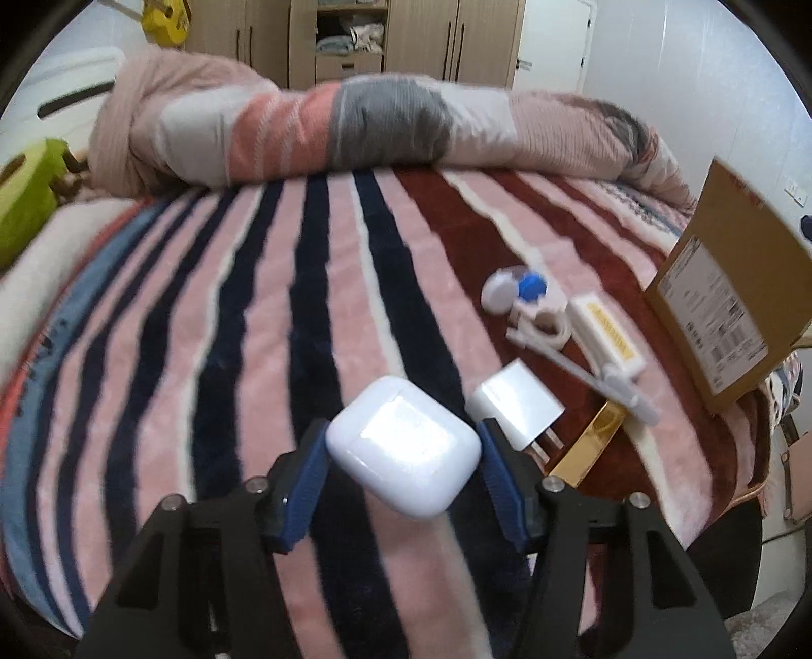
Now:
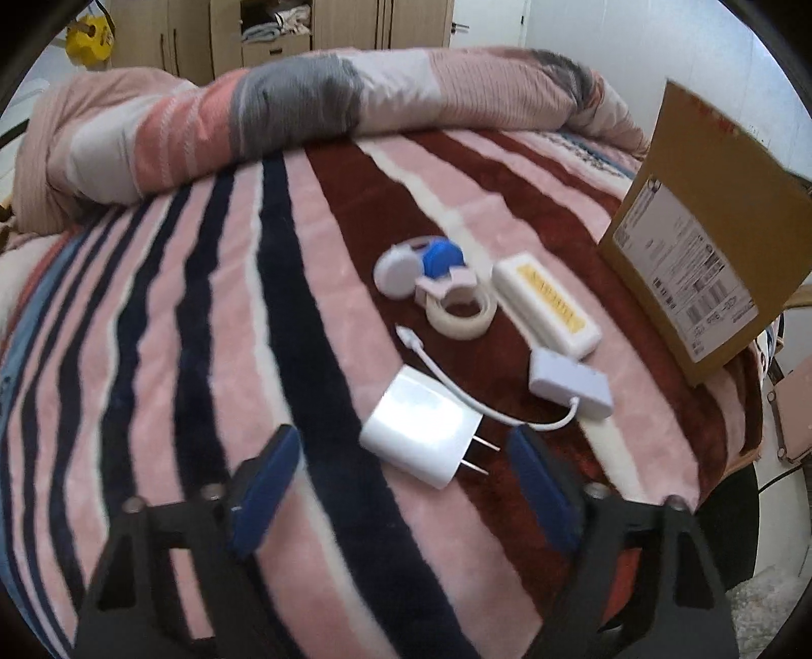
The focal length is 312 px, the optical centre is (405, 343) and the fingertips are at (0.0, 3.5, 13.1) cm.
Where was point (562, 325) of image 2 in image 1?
[618, 353]
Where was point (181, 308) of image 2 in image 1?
[293, 291]
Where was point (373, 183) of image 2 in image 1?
[463, 213]
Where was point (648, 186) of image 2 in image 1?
[690, 244]
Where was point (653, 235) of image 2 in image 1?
[691, 286]
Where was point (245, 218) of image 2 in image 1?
[351, 223]
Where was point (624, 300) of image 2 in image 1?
[663, 339]
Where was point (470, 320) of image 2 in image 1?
[552, 338]
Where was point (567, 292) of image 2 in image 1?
[622, 327]
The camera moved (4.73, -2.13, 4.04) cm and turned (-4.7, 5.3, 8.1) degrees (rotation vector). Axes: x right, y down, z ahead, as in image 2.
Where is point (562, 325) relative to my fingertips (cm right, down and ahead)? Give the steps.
Match in image 1: (618, 353)
Lens distortion: too large to triangulate
Estimated depth ≈ 17.0 cm
Right of the camera ≈ 9.5 cm
Down from the camera ≈ -1.1 cm
Offset = (right, down, depth) − fingertips = (9.5, -1.1, 17.0) − (0.0, 3.5, 13.1) = (9.5, -4.6, 3.9) cm
Is that point where the fingertips would close? no
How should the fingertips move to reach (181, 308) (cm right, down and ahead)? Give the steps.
Match in image 1: (293, 291)
Lens distortion: too large to triangulate
Estimated depth ≈ 18.3 cm
Right of the camera ≈ -16.2 cm
Down from the camera ≈ -2.5 cm
Offset = (right, down, depth) − fingertips = (-16.2, -2.5, 18.3) − (0.0, 3.5, 13.1) = (-16.2, -6.0, 5.2) cm
Is that point where the fingertips would close? no
